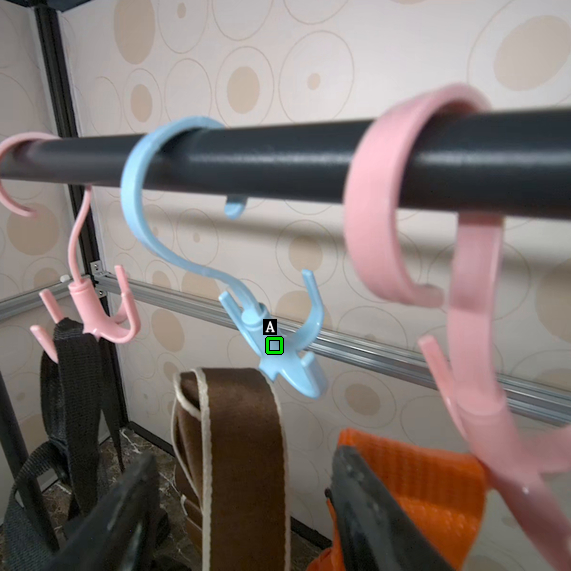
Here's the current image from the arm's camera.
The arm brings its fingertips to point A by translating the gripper 12 mm right, 0 mm up and 54 mm forward.
